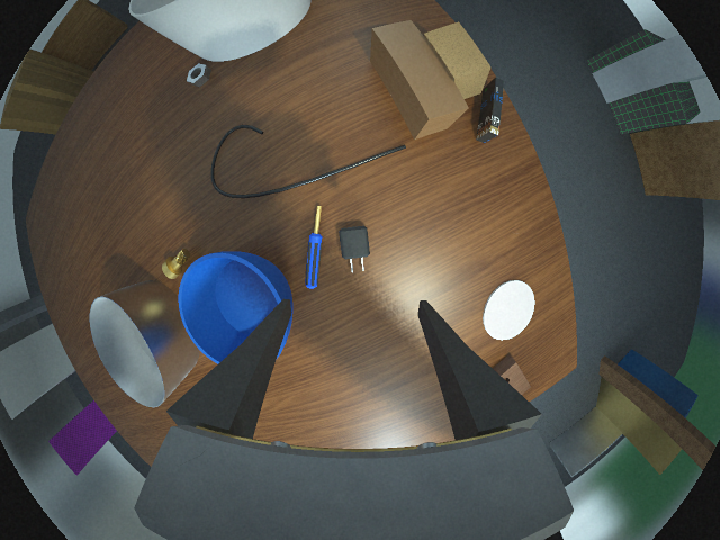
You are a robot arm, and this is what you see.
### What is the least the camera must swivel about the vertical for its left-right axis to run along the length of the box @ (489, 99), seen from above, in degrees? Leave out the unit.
77

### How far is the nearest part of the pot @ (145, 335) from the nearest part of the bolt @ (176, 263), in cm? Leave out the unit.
3.2

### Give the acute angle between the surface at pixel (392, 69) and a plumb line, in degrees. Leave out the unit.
1

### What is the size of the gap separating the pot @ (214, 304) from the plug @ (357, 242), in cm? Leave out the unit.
7.1

